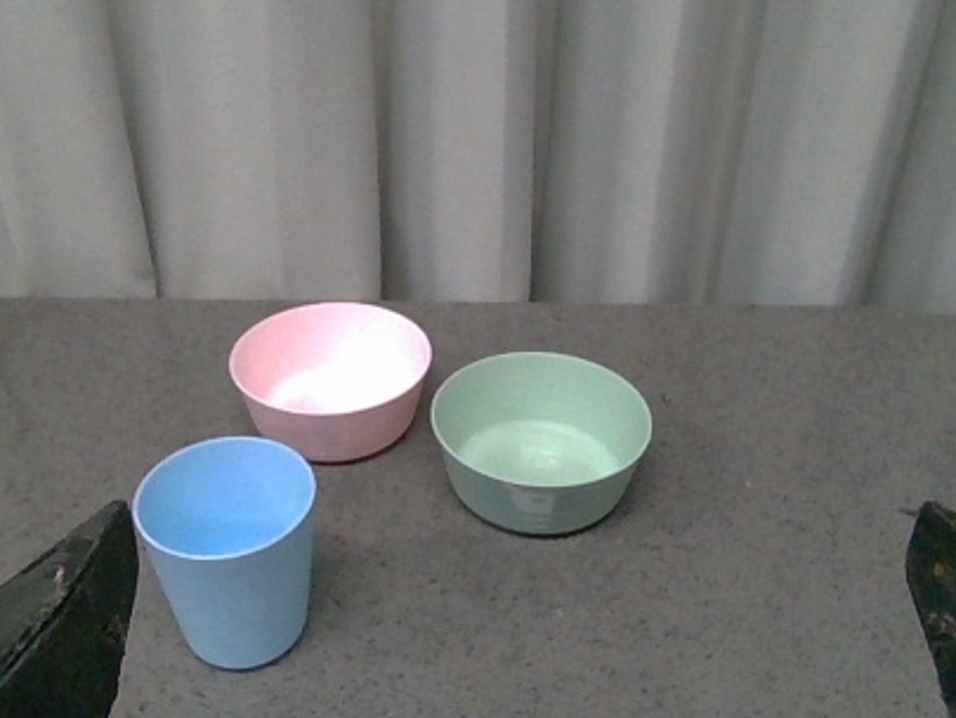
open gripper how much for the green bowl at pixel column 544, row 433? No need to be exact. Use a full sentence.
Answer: Edge to edge, the green bowl at pixel column 544, row 433 spans 113 mm.
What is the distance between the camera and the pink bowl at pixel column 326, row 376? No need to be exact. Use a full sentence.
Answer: Seen from the camera, the pink bowl at pixel column 326, row 376 lies at a depth of 607 mm.
